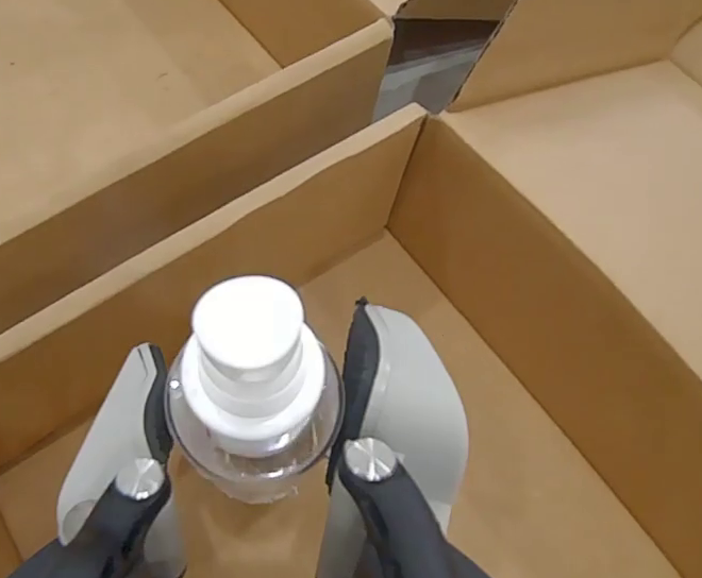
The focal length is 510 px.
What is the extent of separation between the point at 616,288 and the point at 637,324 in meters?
0.01

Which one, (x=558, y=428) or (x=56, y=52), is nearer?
(x=558, y=428)

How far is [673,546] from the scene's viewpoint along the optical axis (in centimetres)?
18.9

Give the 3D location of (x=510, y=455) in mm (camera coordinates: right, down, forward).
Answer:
(62, 66, 204)

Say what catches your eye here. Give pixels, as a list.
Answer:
- white stepped pump cap [247, 329]

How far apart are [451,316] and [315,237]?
0.230 ft

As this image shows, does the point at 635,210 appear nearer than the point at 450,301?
Yes

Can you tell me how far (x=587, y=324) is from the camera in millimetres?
178

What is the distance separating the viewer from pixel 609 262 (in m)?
0.17

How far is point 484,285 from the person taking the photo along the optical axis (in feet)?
0.68

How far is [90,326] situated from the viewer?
0.486ft

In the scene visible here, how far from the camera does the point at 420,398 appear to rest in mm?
103

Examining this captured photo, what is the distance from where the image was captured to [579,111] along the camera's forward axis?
8.76 inches

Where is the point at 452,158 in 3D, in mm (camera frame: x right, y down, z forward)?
(34, -45, 189)

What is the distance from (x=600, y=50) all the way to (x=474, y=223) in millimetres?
104

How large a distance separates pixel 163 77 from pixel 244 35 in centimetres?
5.1

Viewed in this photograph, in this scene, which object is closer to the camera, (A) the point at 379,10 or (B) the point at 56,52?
(A) the point at 379,10

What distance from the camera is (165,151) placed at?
0.17 meters
